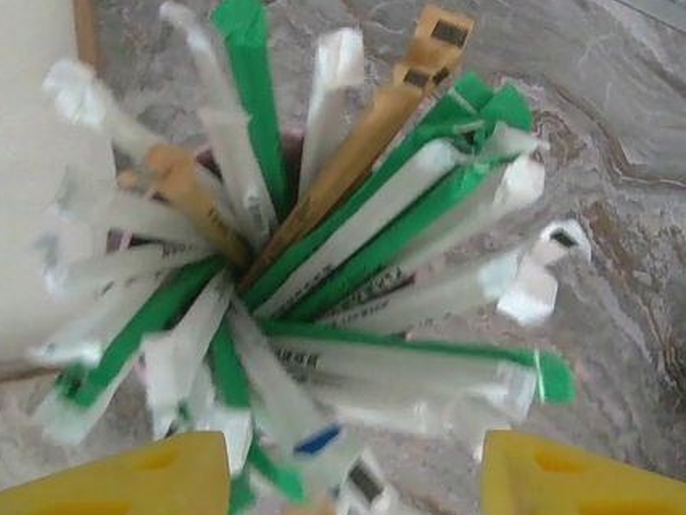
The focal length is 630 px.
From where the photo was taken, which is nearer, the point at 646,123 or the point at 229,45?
the point at 229,45

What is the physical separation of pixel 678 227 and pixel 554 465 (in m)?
0.442

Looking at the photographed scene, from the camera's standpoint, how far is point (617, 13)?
47.3 cm

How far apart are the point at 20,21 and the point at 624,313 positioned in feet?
1.342

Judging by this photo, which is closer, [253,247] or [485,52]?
[253,247]

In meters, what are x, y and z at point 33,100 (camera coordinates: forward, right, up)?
(0.319, -0.159, 0.080)

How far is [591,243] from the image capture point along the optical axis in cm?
43.6

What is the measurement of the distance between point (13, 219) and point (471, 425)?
248 mm

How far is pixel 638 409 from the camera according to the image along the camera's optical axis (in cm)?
42.7

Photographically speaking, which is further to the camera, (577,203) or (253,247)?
(577,203)

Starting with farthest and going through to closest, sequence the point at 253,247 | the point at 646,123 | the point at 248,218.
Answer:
the point at 646,123 → the point at 253,247 → the point at 248,218

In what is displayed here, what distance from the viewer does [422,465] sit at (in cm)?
38.0

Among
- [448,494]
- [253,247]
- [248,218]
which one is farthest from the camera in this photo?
[448,494]

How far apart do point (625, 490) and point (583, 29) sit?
0.461 m

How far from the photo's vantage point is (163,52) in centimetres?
37.1

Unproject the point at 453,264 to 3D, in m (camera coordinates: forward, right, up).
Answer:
(0.404, 0.071, -0.004)

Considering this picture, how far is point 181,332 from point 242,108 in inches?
3.09

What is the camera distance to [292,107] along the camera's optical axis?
0.388 meters

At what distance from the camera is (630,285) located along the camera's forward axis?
0.440 meters

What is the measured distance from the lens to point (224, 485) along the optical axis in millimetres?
93

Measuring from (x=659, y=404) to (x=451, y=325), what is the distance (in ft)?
0.534

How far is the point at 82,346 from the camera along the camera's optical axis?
137mm

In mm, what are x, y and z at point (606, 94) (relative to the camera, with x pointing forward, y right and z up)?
(458, 195, 121)
